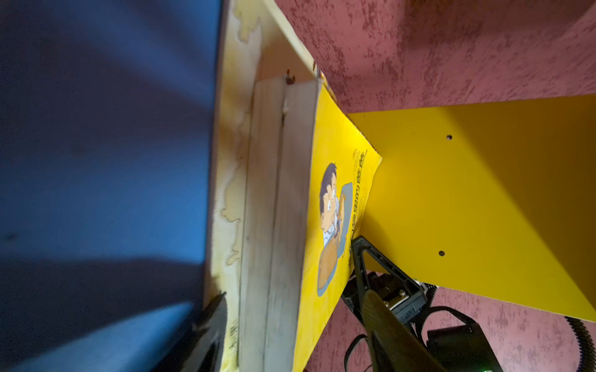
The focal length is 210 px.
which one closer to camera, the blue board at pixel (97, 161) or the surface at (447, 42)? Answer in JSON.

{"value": "blue board at pixel (97, 161)"}

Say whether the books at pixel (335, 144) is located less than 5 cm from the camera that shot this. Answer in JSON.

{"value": false}

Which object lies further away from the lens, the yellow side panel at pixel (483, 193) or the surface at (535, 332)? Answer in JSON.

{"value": "surface at (535, 332)"}

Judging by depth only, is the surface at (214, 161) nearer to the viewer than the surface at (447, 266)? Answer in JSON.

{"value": true}

